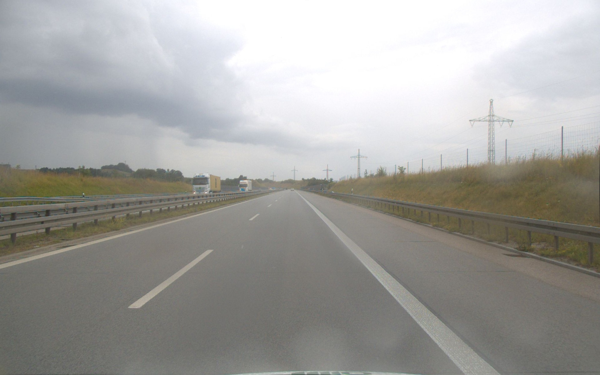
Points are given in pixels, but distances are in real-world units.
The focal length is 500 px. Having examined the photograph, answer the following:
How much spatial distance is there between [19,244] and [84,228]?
4.82 metres

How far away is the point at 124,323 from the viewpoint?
575 centimetres

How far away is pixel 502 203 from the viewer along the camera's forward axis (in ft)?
63.5

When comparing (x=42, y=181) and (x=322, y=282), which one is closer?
(x=322, y=282)

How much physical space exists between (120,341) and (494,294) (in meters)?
5.16

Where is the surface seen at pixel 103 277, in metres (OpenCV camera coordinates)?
(-3.46, 1.52, 8.66)

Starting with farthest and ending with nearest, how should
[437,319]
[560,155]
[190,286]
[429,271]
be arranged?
[560,155] → [429,271] → [190,286] → [437,319]

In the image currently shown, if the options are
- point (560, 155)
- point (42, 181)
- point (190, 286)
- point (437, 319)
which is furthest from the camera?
point (42, 181)

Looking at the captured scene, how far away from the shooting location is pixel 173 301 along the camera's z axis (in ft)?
22.6

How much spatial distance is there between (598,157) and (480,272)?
32.5 feet

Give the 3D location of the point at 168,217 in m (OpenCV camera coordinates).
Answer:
(-7.32, 1.71, 27.04)

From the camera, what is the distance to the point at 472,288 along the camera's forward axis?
25.6 ft

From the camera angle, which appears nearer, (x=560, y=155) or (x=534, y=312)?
(x=534, y=312)

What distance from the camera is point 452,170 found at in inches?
1264

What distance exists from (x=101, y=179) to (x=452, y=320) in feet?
239

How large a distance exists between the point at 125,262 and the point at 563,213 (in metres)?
12.0

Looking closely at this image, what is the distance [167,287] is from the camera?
783 cm

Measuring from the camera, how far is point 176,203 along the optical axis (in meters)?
31.7

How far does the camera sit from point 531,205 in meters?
17.0

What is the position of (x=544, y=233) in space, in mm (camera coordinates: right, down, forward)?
(5655, 1107, 11906)

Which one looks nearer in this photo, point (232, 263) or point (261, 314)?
point (261, 314)

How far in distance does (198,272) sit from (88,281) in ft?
6.06

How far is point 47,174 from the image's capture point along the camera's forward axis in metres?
58.7
